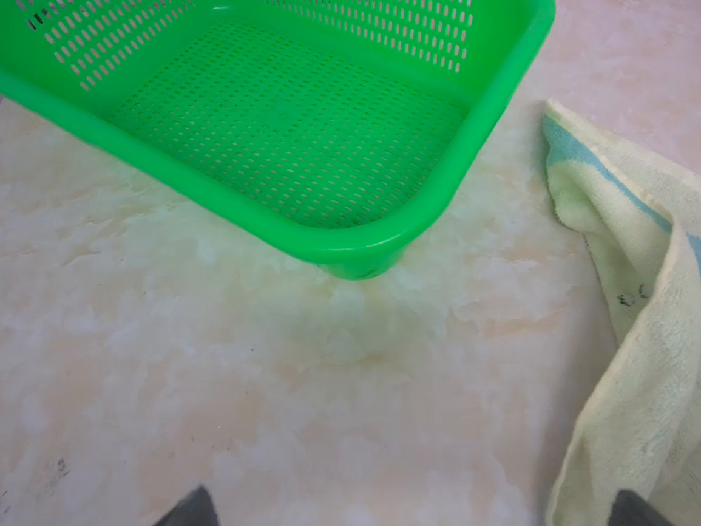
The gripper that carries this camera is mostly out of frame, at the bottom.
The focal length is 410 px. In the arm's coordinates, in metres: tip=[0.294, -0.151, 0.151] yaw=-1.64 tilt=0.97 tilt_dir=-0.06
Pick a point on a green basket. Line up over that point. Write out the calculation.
Green basket: at (295, 64)
Spot straight below the gripper: (406, 519)
Gap right in the picture: about -0.101 m
Gap up in the picture: about 0.346 m
Picture right, in the arm's axes = (cos(yaw), sin(yaw)) = (cos(-1.64), sin(-1.64)) = (-0.069, -0.998)
Picture up, in the arm's axes = (-sin(yaw), cos(yaw)) = (0.998, -0.069)
Move = gap right * picture right + gap up * picture up = -0.101 * (-0.069, -0.998) + 0.346 * (0.998, -0.069) = (0.352, 0.077) m
Goal = tip + move = (0.294, -0.151) + (0.352, 0.077) = (0.646, -0.074) m
Distance to move = sqrt(0.352^2 + 0.077^2) = 0.360 m
Lined up before the move (within 0.02 m)? 0.360 >= 0.02, so no
